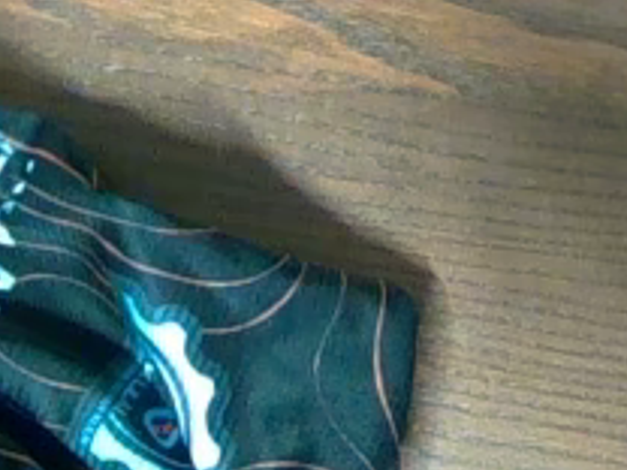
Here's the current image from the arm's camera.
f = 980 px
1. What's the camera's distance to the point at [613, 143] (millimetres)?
242 millimetres
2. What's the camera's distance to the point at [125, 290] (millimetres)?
208 millimetres
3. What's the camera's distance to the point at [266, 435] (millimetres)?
203 millimetres
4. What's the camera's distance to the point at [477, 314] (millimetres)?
239 millimetres
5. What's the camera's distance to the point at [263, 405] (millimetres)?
204 millimetres
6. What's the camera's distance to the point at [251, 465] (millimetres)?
202 millimetres
